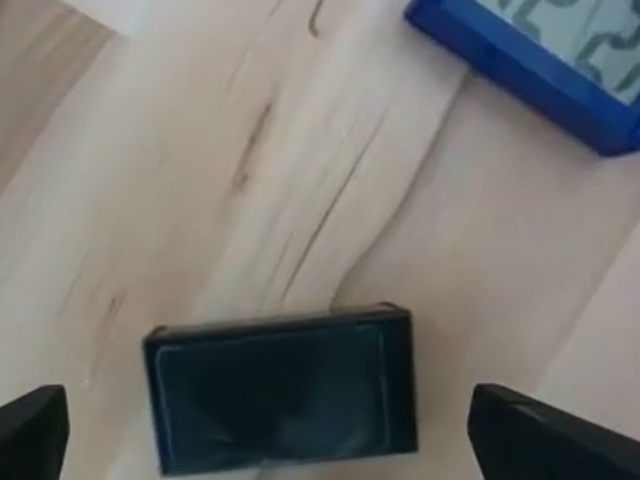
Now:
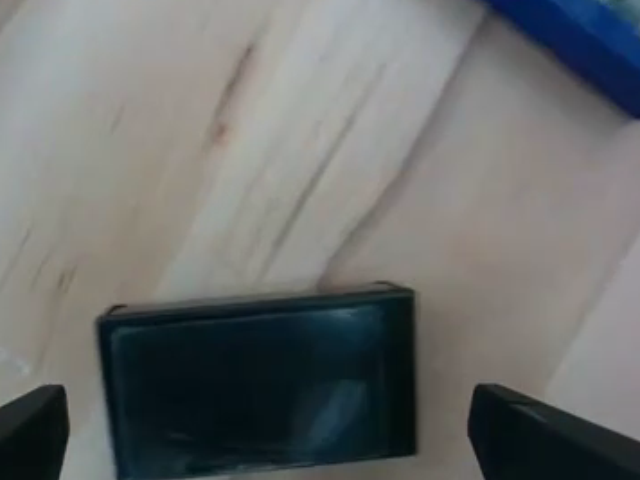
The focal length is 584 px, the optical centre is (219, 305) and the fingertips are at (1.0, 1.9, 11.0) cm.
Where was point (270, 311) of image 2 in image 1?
[288, 331]
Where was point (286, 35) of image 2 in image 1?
[299, 94]
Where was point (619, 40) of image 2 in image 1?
[581, 92]
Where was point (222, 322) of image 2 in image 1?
[247, 340]
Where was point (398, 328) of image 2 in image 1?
[397, 343]
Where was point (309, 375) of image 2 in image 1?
[320, 384]
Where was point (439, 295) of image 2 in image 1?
[437, 312]
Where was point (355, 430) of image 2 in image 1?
[362, 430]
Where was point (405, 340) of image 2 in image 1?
[404, 353]
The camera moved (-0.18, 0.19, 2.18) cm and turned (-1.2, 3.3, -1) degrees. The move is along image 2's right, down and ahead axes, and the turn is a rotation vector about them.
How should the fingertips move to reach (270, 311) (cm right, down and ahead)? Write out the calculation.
Same point in image 1: (288, 331)
Lens distortion: small
Without the rotation = (288, 331) rotated by (1.2, -3.3, 1) degrees = (254, 320)
Disparity in x = 254 - 270 = -16 px
Pixels from centre = 254 - 219 = 35 px
Depth = (focal length * move right - pixels from centre * move ahead) / disparity = (584 * (-0.18) - 35 * 2.18) / (-16) = (-105.12 - 76.3) / (-16) = -181.42 / (-16) = 11.3 cm
Right of the camera = (x - centre x) * depth / focal length = (270 - 219) * 11.3 / 584 = 1.0 cm
Down from the camera = (y - centre y) * depth / focal length = (311 - 305) * 11.3 / 584 = 0.1 cm
From the fingertips = (right, down, depth) - fingertips = (1.0, 0.1, 11.3) - (1.0, 1.9, 11.0) = (0.0, -1.8, 0.3) cm
Between the fingers? maybe
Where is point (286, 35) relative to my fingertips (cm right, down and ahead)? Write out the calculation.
Same point in image 1: (299, 94)
Lens distortion: small
Without the rotation = (299, 94) rotated by (1.2, -3.3, 1) degrees = (269, 83)
Disparity in y = 83 - 35 = 48 px
Pixels from centre = 83 - 305 = -222 px
Depth = (focal length * move down - pixels from centre * move ahead) / disparity = (584 * 0.19 - (-222) * 2.18) / 48 = (110.96 - (-483.96)) / 48 = 594.92 / 48 = 12.4 cm
Right of the camera = (x - centre x) * depth / focal length = (286 - 219) * 12.4 / 584 = 1.4 cm
Down from the camera = (y - centre y) * depth / focal length = (35 - 305) * 12.4 / 584 = -5.7 cm
From the fingertips = (right, down, depth) - fingertips = (1.4, -5.7, 12.4) - (1.0, 1.9, 11.0) = (0.4, -7.6, 1.4) cm
Between the fingers? no
